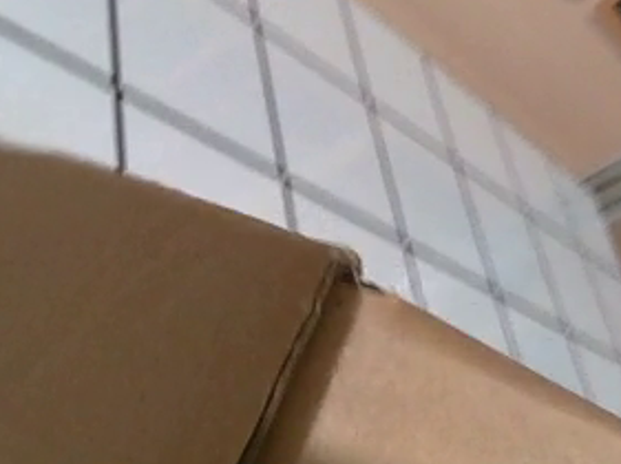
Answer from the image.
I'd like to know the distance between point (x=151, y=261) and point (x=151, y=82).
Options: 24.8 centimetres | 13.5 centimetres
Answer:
24.8 centimetres
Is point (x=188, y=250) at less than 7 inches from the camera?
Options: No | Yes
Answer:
Yes
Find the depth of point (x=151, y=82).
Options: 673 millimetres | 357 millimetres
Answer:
357 millimetres
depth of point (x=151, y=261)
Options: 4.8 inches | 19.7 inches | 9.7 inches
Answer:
4.8 inches
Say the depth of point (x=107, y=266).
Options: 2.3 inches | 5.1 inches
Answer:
5.1 inches
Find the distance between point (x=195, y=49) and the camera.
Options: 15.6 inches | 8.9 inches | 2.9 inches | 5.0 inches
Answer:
15.6 inches
